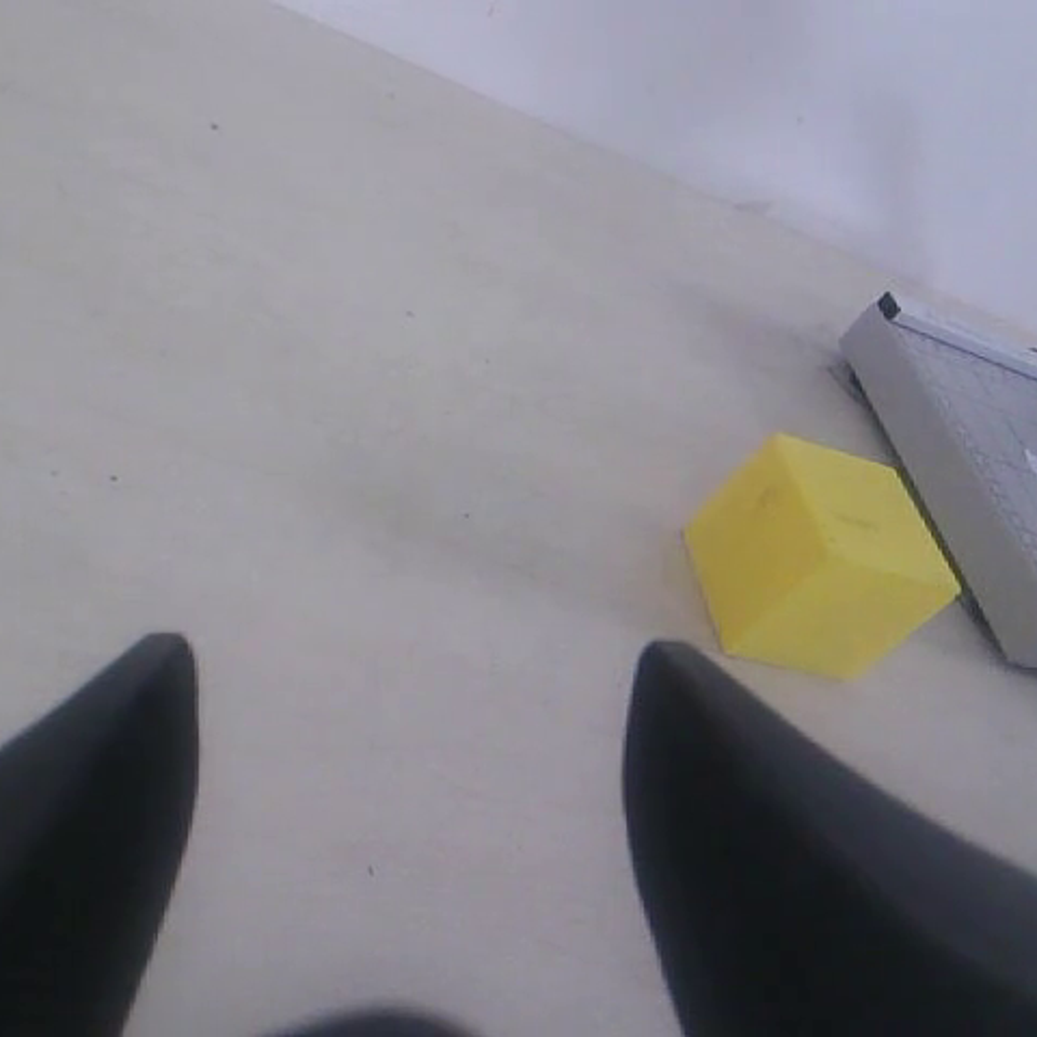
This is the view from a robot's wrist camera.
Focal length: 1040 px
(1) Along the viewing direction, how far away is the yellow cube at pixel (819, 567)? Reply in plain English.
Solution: The yellow cube at pixel (819, 567) appears at a camera distance of 35.3 cm.
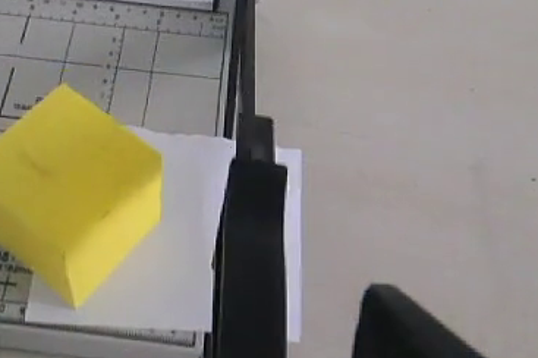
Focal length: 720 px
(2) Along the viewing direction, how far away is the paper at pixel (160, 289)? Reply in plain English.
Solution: The paper at pixel (160, 289) appears at a camera distance of 33.9 cm.
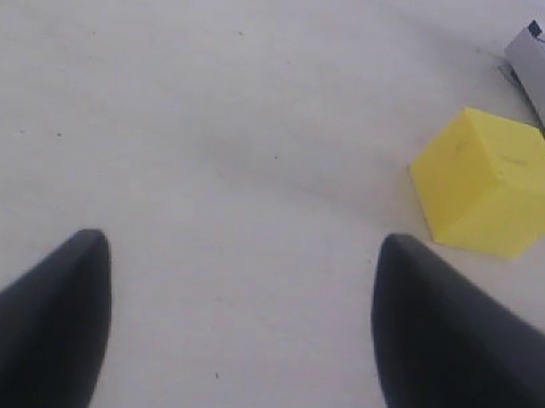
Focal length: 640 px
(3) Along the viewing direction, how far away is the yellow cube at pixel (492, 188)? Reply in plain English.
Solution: The yellow cube at pixel (492, 188) appears at a camera distance of 35.3 cm.
